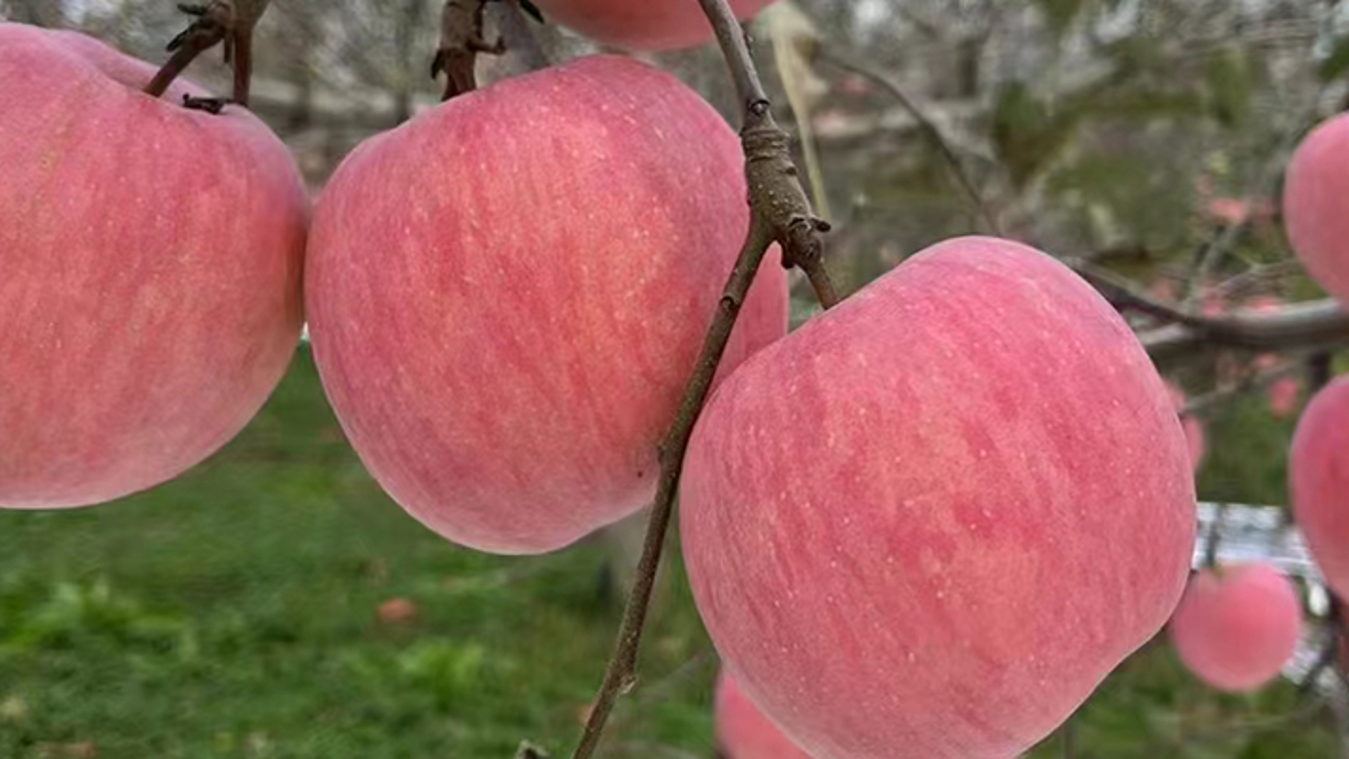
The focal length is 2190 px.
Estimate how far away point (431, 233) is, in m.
0.362
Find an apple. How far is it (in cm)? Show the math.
Pixel: (940, 516)
Opposite edges: (793, 735), (1087, 286)
Size in the image = sqrt((1087 - 793)**2 + (735 - 286)**2) = 537 px
True size ~ 8.1 cm
Depth = focal length * true size / size in the image = 2190 * 8.1 / 537 = 33.0 cm
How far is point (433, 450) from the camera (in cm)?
36.7
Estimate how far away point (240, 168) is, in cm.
38.2
